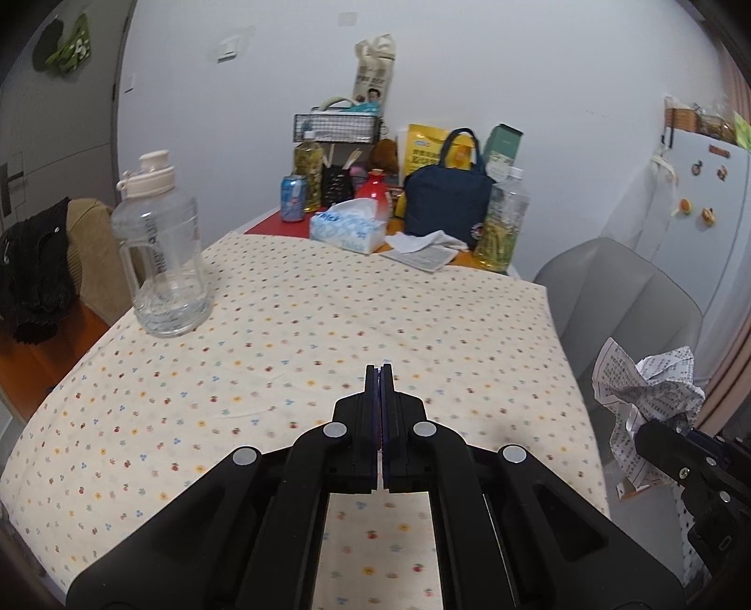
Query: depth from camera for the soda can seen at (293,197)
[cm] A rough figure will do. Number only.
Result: 65
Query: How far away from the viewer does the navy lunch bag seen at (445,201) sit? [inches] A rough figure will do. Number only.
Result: 25
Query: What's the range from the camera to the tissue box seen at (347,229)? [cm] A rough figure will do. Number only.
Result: 55
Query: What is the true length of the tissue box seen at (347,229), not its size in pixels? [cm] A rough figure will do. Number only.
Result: 16
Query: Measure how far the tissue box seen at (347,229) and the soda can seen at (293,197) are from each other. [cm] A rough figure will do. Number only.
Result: 21
